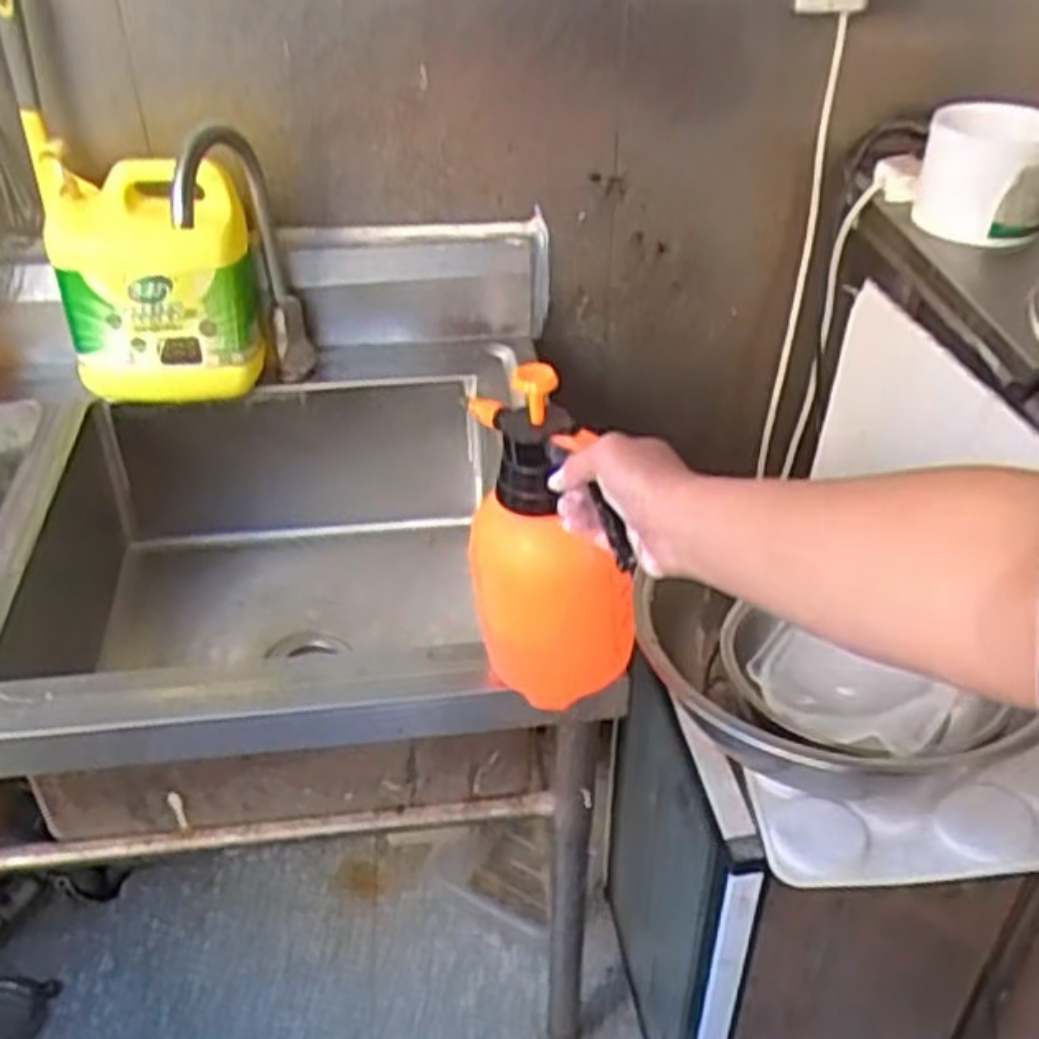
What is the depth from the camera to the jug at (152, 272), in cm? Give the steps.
Opposite edges: (155, 159), (155, 403)
Physical size across the line of sight ≈ 29.0 cm
Size in pixels = 403 − 159 = 244 px
Focal length ≈ 1050 px
Distance = focal length × physical size / size in pixels = 1050 × 29.0 / 244 = 124.8 cm
